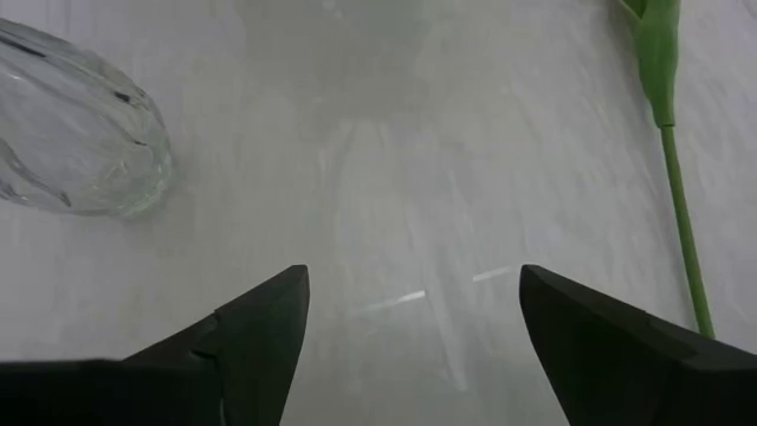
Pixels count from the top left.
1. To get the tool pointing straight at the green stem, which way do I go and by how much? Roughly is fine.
122 millimetres to the right, 28 millimetres up
